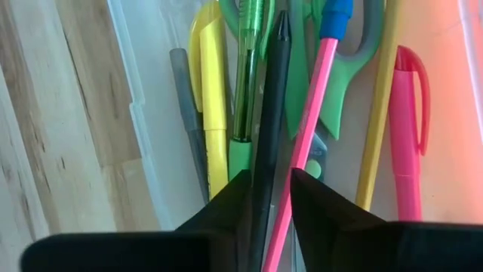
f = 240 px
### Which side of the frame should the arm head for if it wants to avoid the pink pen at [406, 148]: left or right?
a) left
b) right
a)

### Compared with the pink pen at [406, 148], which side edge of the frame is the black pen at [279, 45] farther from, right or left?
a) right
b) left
a)

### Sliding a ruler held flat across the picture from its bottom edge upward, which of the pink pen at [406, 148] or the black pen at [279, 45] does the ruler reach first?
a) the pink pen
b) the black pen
a)

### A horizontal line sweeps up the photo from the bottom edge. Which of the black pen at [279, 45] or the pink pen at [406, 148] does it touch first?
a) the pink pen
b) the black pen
a)

